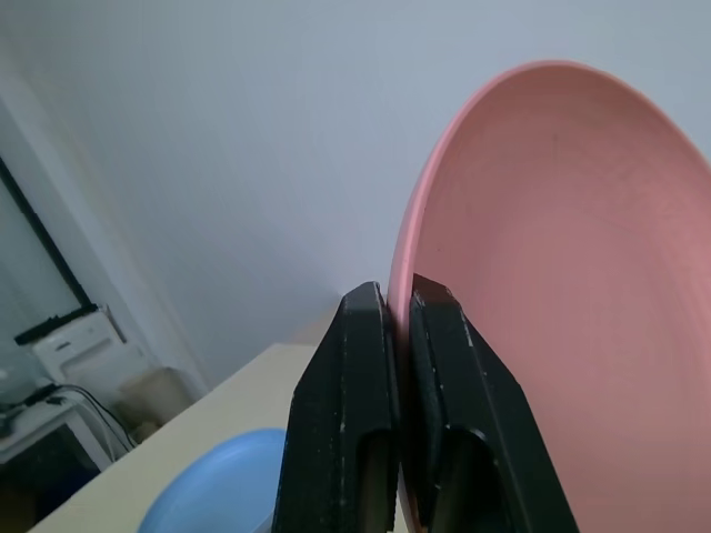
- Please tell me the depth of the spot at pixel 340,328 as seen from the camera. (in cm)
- around 7.4 cm
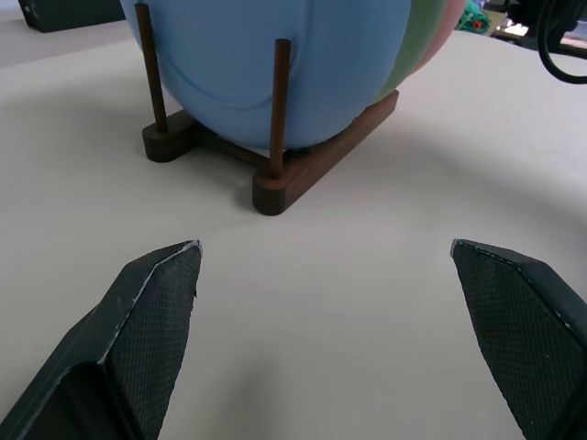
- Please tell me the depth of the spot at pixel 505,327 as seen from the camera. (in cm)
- around 7.8 cm
